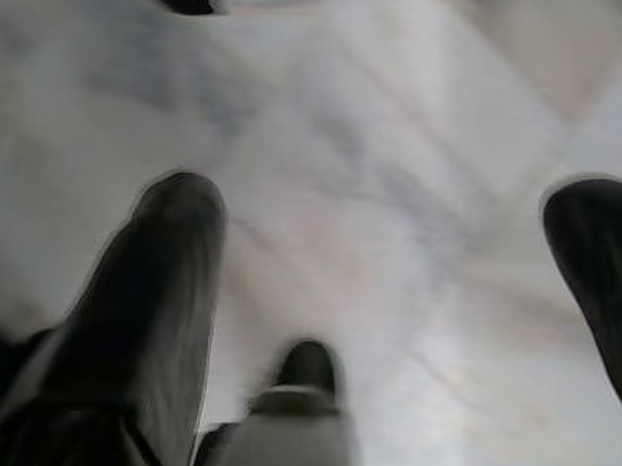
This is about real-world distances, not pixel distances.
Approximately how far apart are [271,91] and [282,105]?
2.1 cm

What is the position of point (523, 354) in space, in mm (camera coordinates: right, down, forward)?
(220, 125, 602)

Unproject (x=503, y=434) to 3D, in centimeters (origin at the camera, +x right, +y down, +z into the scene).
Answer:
(19.8, 20.6, 60.0)

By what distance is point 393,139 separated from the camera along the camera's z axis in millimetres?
616

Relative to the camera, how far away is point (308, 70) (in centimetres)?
62.5

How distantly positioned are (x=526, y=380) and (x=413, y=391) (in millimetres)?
117

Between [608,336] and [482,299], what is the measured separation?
0.540m

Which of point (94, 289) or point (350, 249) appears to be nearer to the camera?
point (94, 289)

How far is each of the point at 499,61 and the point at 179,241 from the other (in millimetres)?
616

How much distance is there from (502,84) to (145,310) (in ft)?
2.038

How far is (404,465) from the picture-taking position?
0.602 m

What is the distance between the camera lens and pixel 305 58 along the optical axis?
0.626 meters

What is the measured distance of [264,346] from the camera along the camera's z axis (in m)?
0.612

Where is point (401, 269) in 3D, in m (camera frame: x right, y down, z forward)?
(0.096, 0.038, 0.609)

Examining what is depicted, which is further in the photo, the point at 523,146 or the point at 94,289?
the point at 523,146

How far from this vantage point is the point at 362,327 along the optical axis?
608 mm

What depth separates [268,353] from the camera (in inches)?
24.06

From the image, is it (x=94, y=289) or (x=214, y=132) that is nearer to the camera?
(x=94, y=289)

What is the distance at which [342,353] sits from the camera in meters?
0.608

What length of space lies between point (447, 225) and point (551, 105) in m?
0.175

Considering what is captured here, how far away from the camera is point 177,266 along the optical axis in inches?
2.78
